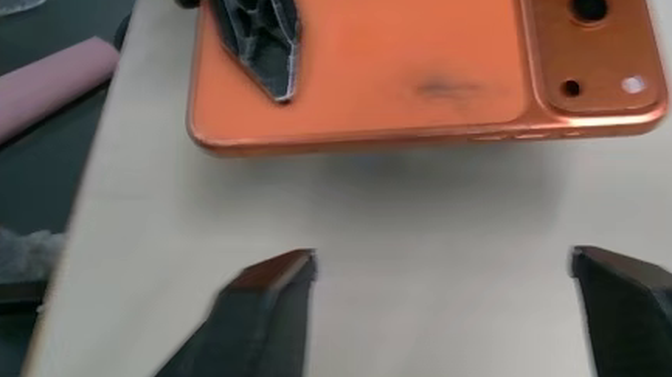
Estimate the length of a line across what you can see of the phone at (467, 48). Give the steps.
True size ~ 15.7 cm
Endpoints: (194, 64), (654, 38)
Size in pixels = sqrt((654 - 194)**2 + (64 - 38)**2) = 461 px
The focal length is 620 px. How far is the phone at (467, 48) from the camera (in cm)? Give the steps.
Distance from the camera = focal length * true size / size in pixels = 620 * 15.7 / 461 = 21.1 cm
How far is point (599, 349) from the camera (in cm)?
9.3
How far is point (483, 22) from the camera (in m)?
0.21
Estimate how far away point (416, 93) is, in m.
0.20
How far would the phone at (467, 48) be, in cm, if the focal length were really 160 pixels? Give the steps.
Distance from the camera = focal length * true size / size in pixels = 160 * 15.7 / 461 = 5.4 cm
